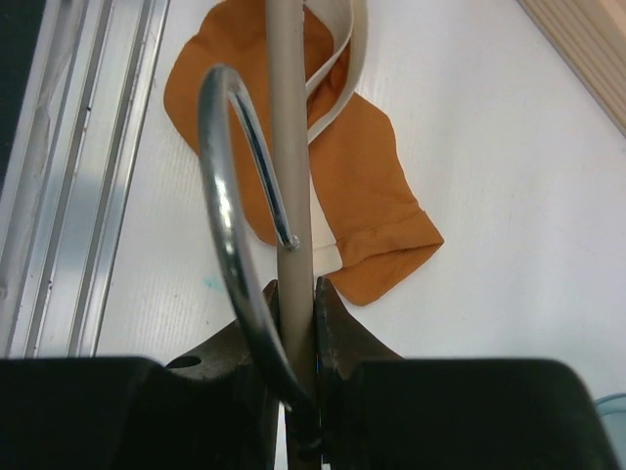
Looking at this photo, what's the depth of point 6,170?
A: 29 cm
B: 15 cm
A
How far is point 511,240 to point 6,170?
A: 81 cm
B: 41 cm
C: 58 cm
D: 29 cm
B
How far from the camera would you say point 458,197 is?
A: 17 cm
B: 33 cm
B
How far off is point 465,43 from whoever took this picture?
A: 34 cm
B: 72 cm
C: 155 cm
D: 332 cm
A
